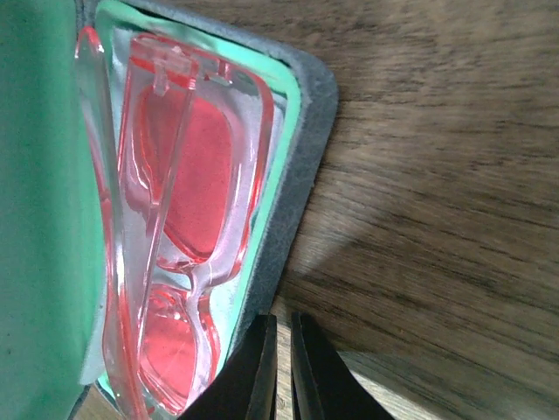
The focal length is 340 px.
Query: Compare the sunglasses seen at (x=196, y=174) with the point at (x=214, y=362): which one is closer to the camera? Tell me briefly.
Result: The closer one is the sunglasses seen at (x=196, y=174).
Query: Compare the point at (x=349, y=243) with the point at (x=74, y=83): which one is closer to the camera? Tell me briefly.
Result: The closer one is the point at (x=349, y=243).
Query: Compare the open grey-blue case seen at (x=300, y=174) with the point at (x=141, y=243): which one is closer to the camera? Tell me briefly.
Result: The closer one is the open grey-blue case seen at (x=300, y=174).
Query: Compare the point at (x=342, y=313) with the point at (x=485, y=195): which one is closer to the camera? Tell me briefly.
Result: The closer one is the point at (x=485, y=195).
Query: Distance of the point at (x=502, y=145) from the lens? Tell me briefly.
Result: About 58 millimetres from the camera.
